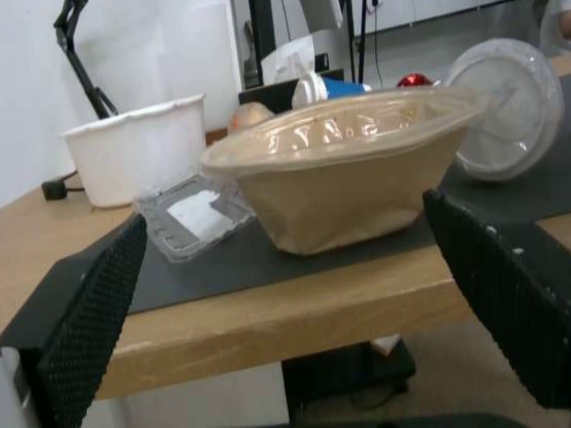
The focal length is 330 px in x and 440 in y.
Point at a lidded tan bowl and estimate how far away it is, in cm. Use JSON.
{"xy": [345, 167], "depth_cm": 19.2}
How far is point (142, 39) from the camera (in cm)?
78.2
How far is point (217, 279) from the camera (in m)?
0.240
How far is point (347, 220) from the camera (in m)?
0.221
